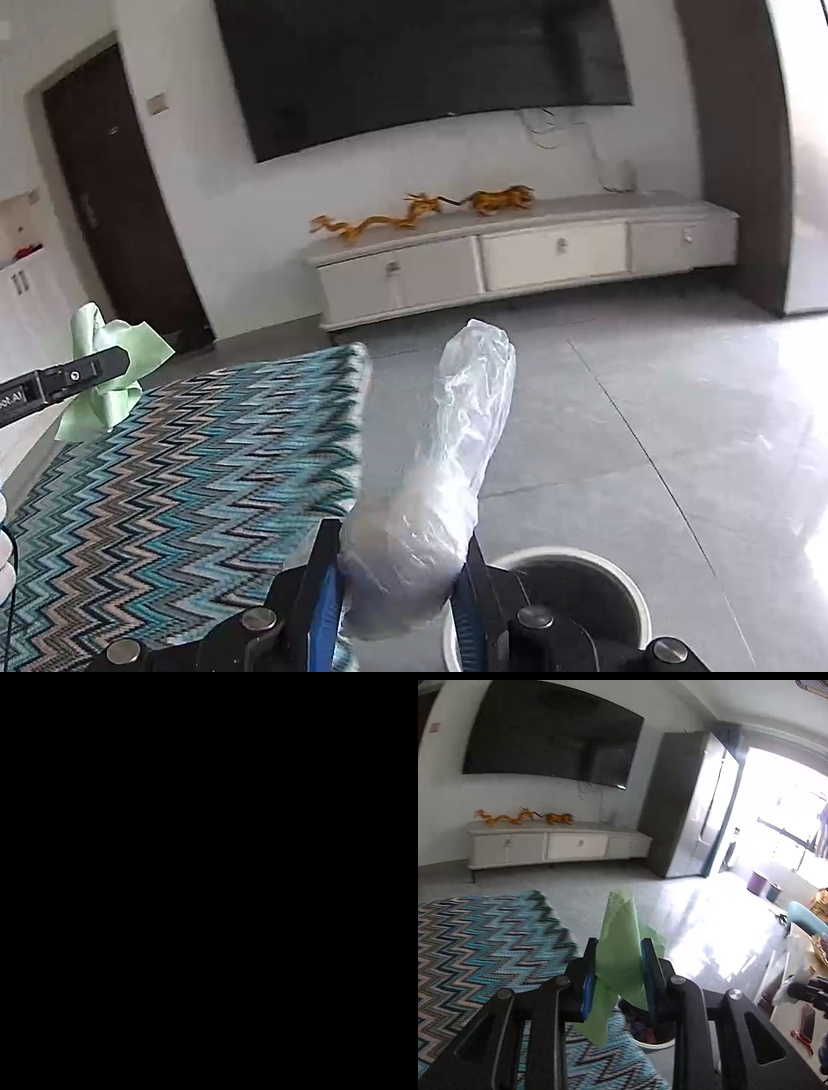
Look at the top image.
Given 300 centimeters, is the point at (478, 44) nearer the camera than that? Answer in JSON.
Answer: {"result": true}
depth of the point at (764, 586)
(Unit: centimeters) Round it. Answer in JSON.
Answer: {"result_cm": 58}
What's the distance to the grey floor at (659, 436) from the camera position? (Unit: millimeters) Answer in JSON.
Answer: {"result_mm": 1033}
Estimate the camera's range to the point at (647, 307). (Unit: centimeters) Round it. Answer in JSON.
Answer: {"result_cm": 167}
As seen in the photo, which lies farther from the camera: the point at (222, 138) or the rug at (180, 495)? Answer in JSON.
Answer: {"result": "point at (222, 138)"}
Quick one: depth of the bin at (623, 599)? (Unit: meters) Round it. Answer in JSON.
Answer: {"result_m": 0.46}
